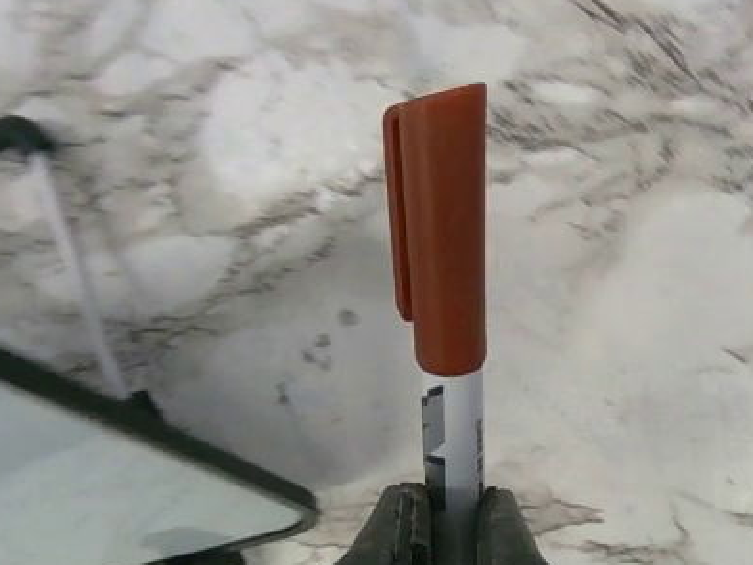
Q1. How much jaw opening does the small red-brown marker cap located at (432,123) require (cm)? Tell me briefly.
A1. Probably around 1.3 cm.

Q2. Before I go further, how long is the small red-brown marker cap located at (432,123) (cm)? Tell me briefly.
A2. Roughly 3.9 cm.

